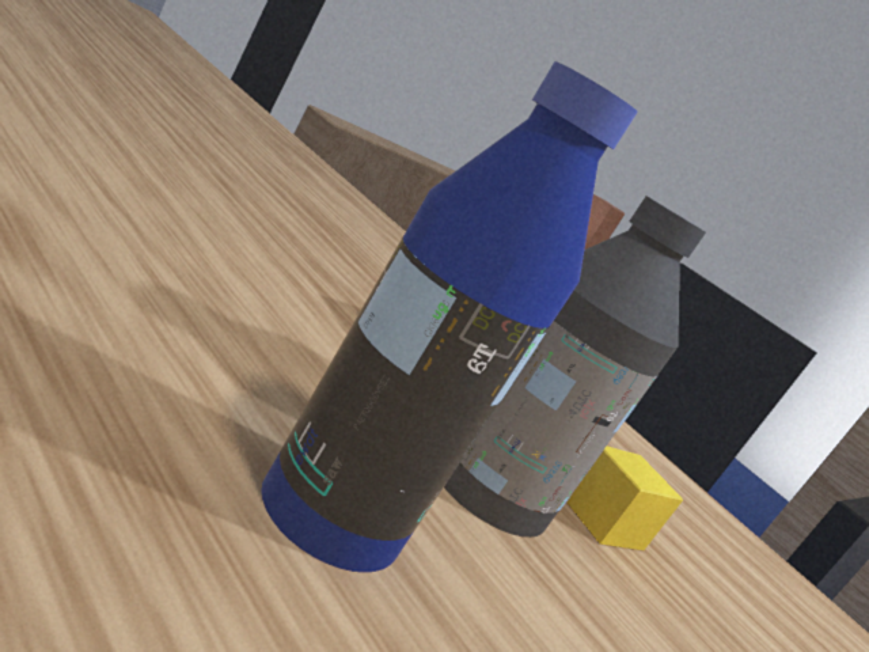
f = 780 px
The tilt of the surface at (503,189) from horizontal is 66 deg.
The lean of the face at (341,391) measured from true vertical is 0 deg.
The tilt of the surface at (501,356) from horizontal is 90 deg.
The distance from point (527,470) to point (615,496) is 3.0 inches.
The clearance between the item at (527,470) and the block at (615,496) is 0.9 inches.
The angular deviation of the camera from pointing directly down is 74 deg.
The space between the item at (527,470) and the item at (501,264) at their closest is 1.9 inches.
